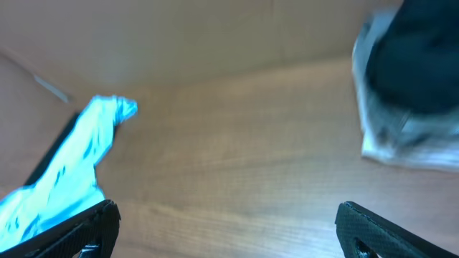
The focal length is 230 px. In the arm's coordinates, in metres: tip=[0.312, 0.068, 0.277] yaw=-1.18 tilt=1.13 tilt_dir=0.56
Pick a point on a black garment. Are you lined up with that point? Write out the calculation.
Black garment: at (413, 61)
Where the gripper would land if it went straight down: below the image
Error right in the image ~ 0.189 m
Error up in the image ~ 0.211 m
Image right, in the arm's axes = (cos(yaw), sin(yaw)) = (cos(-1.18), sin(-1.18)) = (0.381, -0.925)
Image up, in the arm's axes = (-sin(yaw), cos(yaw)) = (0.925, 0.381)
Move = error right * image right + error up * image up = 0.189 * (0.381, -0.925) + 0.211 * (0.925, 0.381) = (0.267, -0.094) m
Goal = tip + move = (0.312, 0.068) + (0.267, -0.094) = (0.579, -0.026) m
Length of the move = sqrt(0.267**2 + (-0.094)**2) = 0.283 m
Lined up (within 0.02 m)? 0.283 >= 0.02, so no
